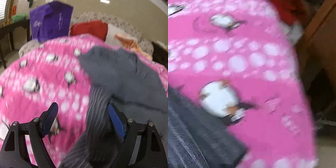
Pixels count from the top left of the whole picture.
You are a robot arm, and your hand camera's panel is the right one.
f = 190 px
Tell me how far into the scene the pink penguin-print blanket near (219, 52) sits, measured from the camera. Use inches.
Approx. 8.2 inches.
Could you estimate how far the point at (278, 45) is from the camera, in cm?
Approx. 24.2 centimeters.
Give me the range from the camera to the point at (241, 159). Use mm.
Approx. 138 millimeters.
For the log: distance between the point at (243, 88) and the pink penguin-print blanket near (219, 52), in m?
Approx. 0.056 meters.
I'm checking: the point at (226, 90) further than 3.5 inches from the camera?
Yes.
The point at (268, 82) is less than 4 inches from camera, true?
No.
